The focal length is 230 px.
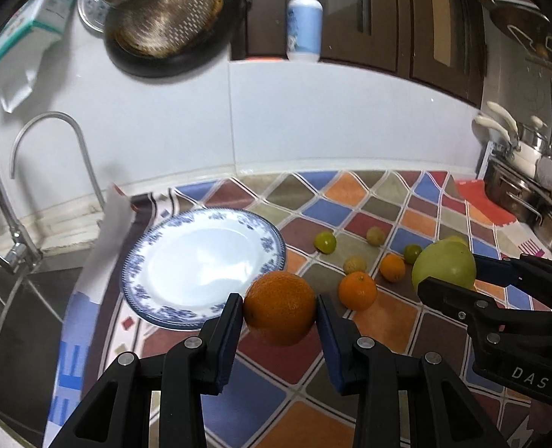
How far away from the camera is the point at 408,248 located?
27.3 centimetres

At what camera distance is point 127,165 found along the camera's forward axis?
348 mm

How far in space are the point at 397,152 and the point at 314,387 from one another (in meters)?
0.476

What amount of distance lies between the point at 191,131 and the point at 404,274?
0.378 metres

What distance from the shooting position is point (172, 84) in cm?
29.3

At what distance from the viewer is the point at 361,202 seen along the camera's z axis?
0.407 meters

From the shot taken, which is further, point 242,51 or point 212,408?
point 242,51

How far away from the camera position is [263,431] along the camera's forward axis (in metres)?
0.125

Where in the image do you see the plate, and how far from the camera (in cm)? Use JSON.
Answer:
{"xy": [202, 225], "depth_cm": 34.0}

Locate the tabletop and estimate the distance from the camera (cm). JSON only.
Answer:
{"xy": [259, 395], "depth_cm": 15.2}

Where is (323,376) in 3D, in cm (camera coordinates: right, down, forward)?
(4.1, 13.1, 16.4)

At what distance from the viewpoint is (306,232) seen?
1.095 ft

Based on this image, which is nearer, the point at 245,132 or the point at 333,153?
the point at 245,132

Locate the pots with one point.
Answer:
(523, 195)

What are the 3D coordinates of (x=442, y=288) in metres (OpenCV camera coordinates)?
(0.100, 0.037, 0.109)

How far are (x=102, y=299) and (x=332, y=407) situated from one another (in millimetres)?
292

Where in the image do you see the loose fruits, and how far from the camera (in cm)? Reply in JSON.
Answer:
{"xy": [357, 290], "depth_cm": 20.9}

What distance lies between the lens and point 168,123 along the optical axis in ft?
1.081

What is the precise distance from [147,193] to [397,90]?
51.3cm

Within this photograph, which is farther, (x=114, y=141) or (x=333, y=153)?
(x=333, y=153)

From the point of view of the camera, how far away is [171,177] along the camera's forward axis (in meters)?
0.384

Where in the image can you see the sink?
(13, 305)
